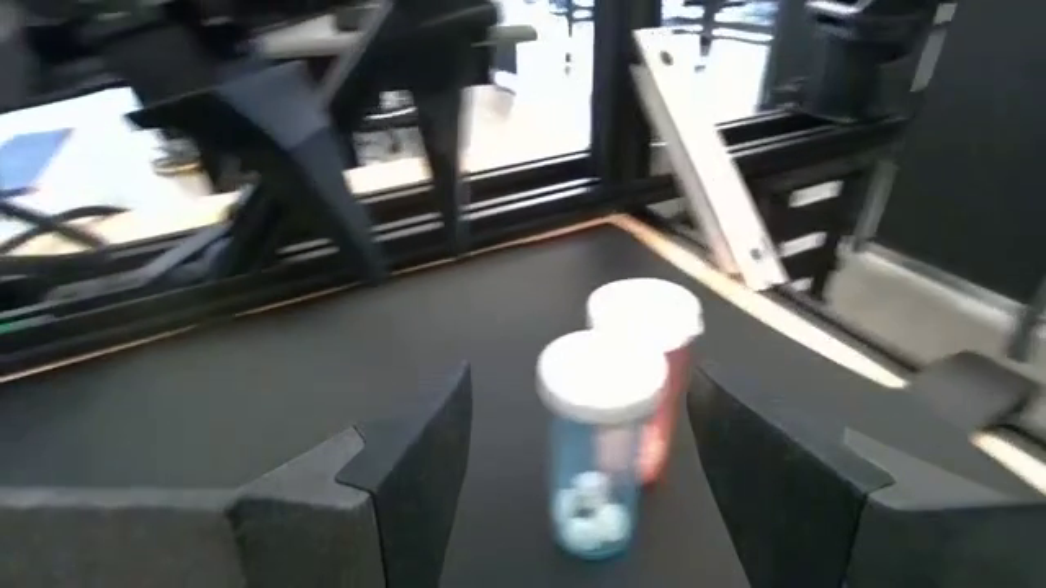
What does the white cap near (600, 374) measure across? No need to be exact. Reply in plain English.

The width of the white cap near (600, 374) is 1 inch.

